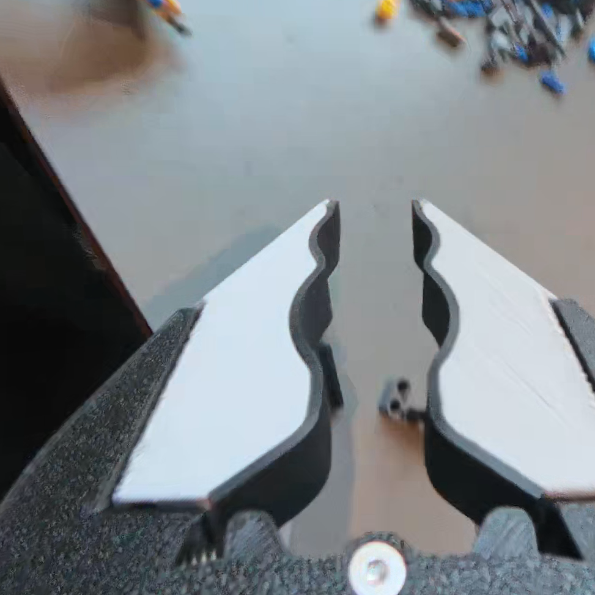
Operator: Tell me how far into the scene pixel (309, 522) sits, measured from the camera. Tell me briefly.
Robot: Maybe 178 millimeters.
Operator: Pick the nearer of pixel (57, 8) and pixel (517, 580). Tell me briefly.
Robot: Closer: pixel (517, 580)
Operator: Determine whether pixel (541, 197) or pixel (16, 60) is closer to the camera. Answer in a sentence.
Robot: Pixel (16, 60) is in front.
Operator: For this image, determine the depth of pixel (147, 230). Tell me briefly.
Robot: 183 millimeters.
